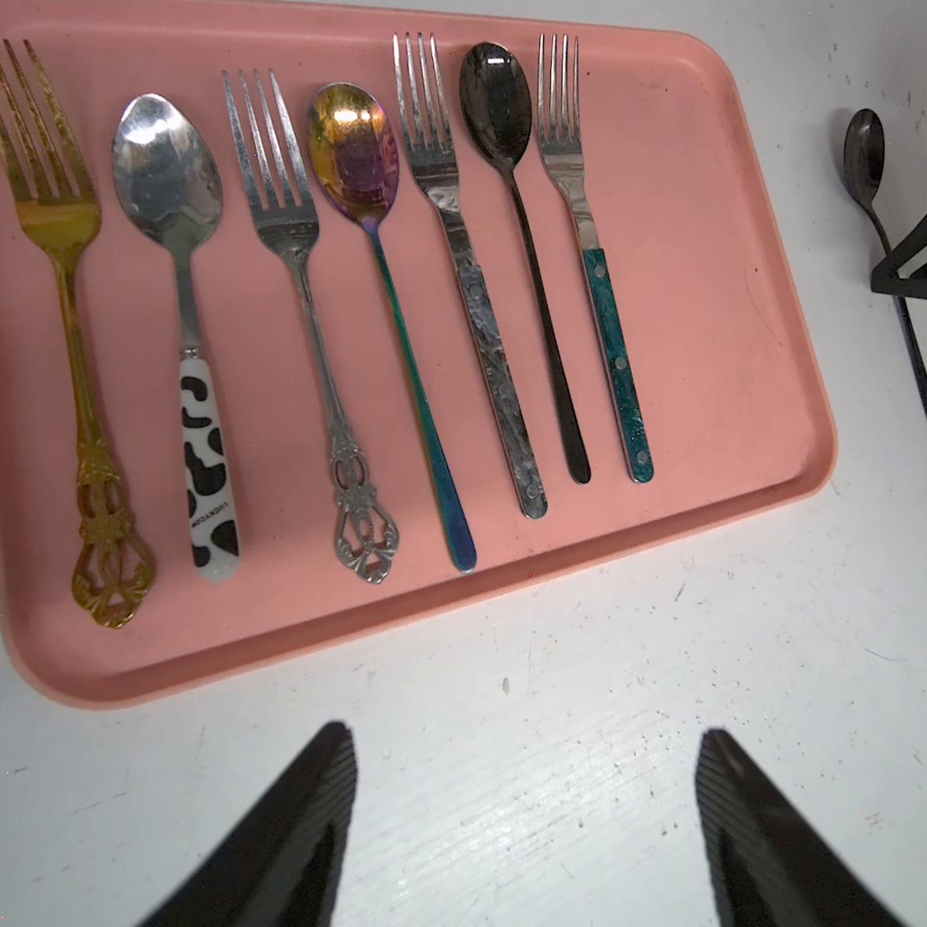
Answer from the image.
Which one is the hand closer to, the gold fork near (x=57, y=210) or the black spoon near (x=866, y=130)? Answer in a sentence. It's the gold fork that's closer.
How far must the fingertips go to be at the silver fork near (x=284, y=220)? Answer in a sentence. I'd put it at 23 centimetres.
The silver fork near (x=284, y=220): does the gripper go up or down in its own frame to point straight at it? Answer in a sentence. In the gripper frame, pointing straight at the silver fork near (x=284, y=220) requires the gripper to move up.
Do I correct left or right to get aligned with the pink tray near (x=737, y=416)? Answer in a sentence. For the pink tray near (x=737, y=416), it's right.
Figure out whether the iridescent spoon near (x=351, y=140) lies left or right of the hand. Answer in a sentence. I'm going with left.
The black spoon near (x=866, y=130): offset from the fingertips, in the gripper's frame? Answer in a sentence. In the end effector's own frame, reaching the black spoon near (x=866, y=130) takes a move of 22 centimetres to the right, 11 centimetres up and 33 centimetres forward.
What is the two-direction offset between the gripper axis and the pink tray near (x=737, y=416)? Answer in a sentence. Aligning the claw with the pink tray near (x=737, y=416) in the gripper's frame takes 12 centimetres to the right and 3 centimetres down.
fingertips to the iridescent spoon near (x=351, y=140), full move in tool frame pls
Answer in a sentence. The gripper should go 8 centimetres to the left, 10 centimetres up and 21 centimetres forward.
